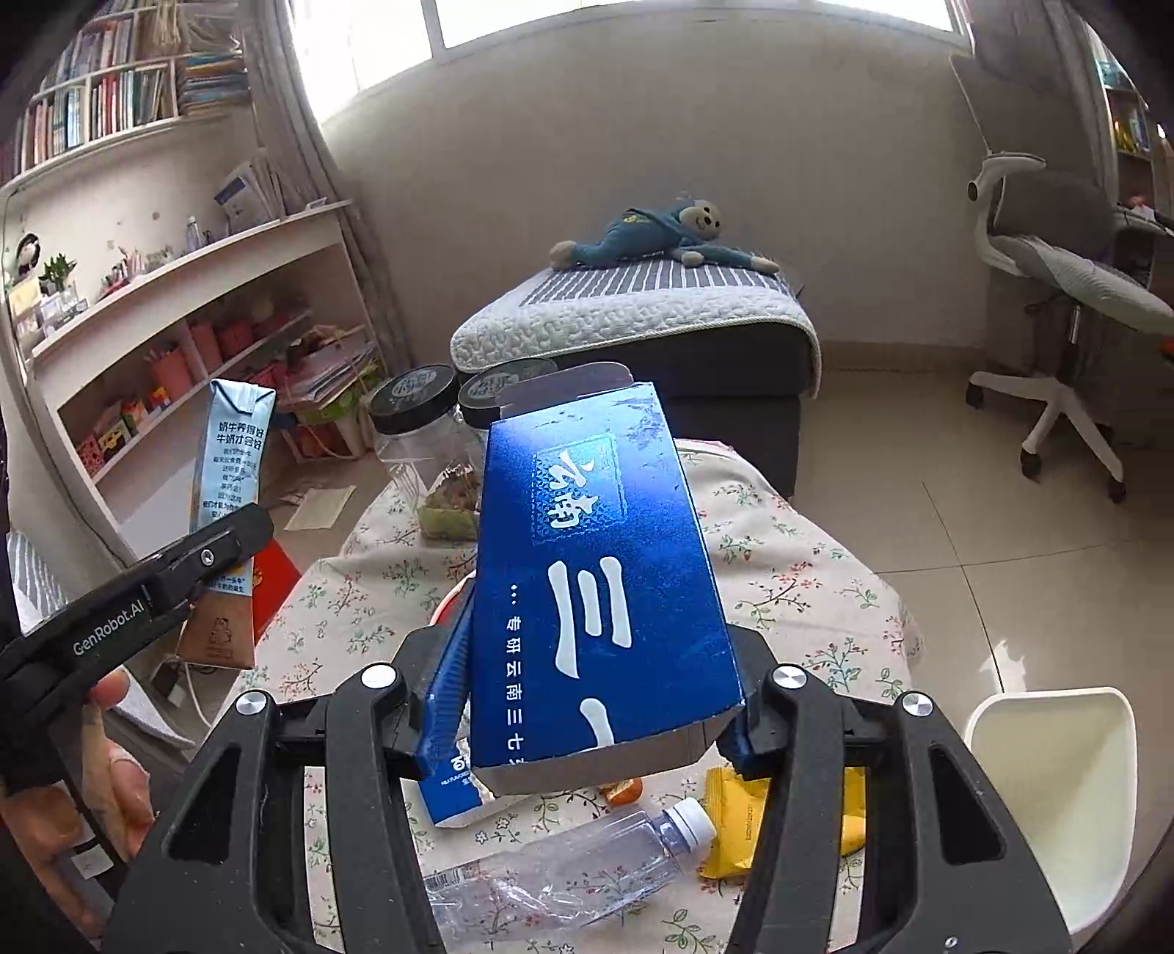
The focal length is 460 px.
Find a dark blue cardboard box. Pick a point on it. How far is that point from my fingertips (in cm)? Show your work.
Where the fingertips would meet: at (591, 604), depth ≈ 12.9 cm
Dark blue cardboard box: at (595, 558), depth ≈ 9.9 cm
Forward = object depth − fingertip depth = 9.9 − 12.9 = -3.0 cm
Right of the fingertips ≈ 0.1 cm
Down from the fingertips ≈ -1.9 cm
Straight-line distance = √(forward² + right² + down²) = √((-3.0)² + 0.1² + (-1.9)²) = 3.6 cm
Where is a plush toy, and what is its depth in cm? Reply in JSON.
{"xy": [646, 235], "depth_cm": 79.8}
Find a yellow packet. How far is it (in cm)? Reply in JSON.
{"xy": [734, 815], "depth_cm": 20.1}
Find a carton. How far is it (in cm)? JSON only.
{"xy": [235, 470], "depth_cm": 13.5}
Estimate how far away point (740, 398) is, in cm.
62.1
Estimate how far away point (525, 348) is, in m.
0.651
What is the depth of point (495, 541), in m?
0.109
